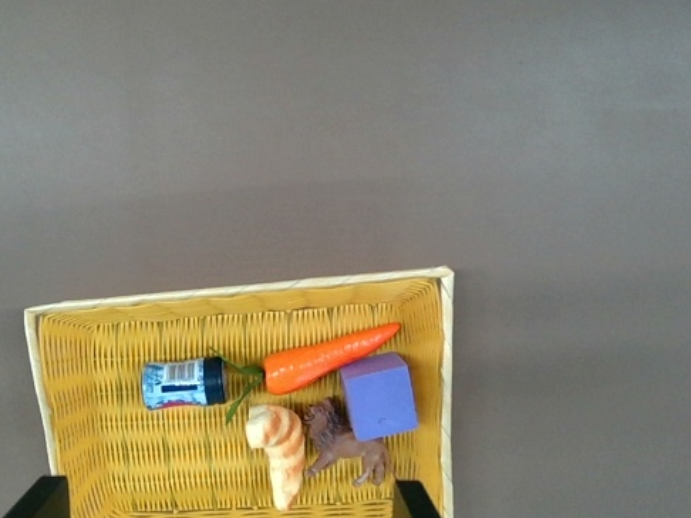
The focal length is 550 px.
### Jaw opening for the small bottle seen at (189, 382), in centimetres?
That'd be about 4 centimetres.

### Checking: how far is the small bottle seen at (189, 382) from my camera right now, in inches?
Roughly 21 inches from the viewpoint.

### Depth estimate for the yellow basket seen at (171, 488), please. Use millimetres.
589 millimetres or so.

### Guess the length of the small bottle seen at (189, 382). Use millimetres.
Maybe 78 millimetres.

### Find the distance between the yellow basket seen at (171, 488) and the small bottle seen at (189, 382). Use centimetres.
Around 15 centimetres, point to point.

